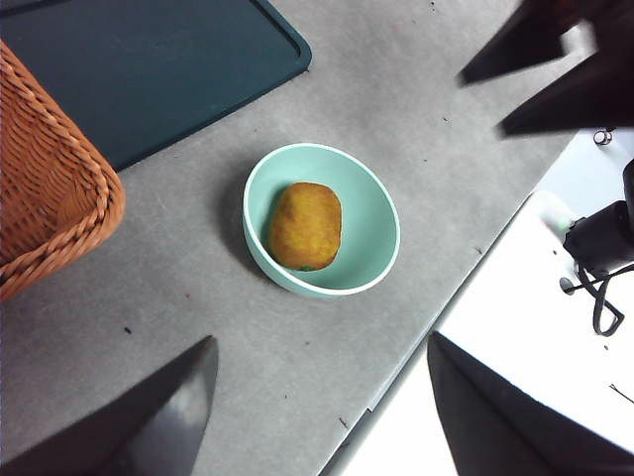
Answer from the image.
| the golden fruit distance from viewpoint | 32 centimetres |
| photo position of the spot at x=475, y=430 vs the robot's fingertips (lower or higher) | Lower |
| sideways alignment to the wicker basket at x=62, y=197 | Left by 16 centimetres |
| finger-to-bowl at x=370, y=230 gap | 24 centimetres |
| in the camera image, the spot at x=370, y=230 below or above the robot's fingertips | Above |
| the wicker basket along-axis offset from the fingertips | 16 centimetres |
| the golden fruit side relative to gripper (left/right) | Left |
